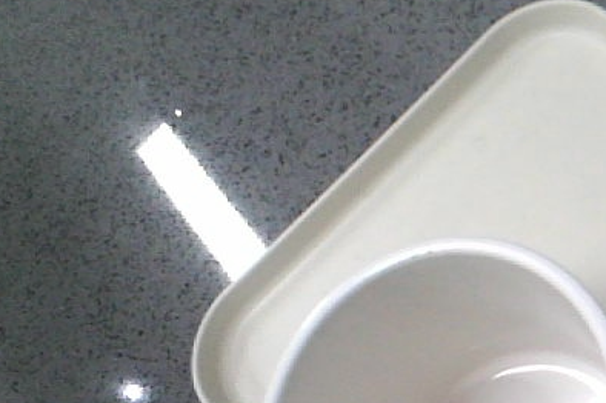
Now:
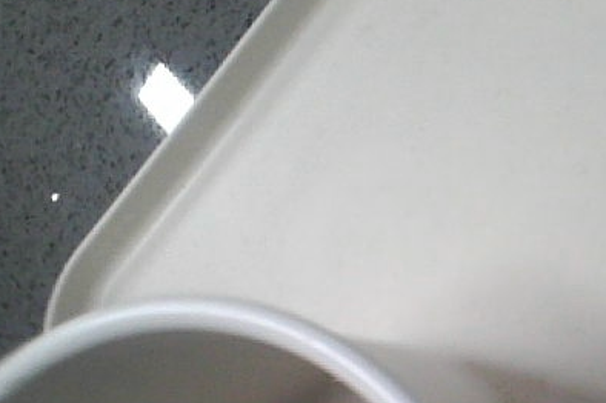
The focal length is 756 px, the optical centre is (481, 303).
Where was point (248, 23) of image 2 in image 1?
[376, 124]
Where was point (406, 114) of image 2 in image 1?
[511, 206]
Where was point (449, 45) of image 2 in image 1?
[548, 157]
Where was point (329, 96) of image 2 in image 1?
[446, 186]
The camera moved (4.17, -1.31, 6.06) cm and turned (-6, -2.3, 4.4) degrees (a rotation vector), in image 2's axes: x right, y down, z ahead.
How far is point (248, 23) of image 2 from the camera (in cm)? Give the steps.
Same point in image 1: (376, 124)
Lens distortion: small
Corrected for the turn = (376, 124) rotated by (6, 2.3, -4.4) degrees = (387, 47)
Disparity in x = 387 - 248 = 139 px
Pixels from centre = 387 - 481 = -94 px
Depth = (focal length × move right - pixels from centre × move ahead) / disparity = (756 × 4.17 - (-94) × 6.06) / 139 = (3152.52 - (-569.64)) / 139 = 3722.16 / 139 = 26.8 cm
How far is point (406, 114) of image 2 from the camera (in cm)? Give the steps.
Same point in image 1: (511, 206)
Lens distortion: small
Corrected for the turn = (511, 206) rotated by (6, 2.3, -4.4) degrees = (532, 121)
Disparity in x = 532 - 406 = 126 px
Pixels from centre = 532 - 481 = 51 px
Depth = (focal length × move right - pixels from centre × move ahead) / disparity = (756 × 4.17 - 51 × 6.06) / 126 = (3152.52 - 309.06) / 126 = 2843.46 / 126 = 22.6 cm
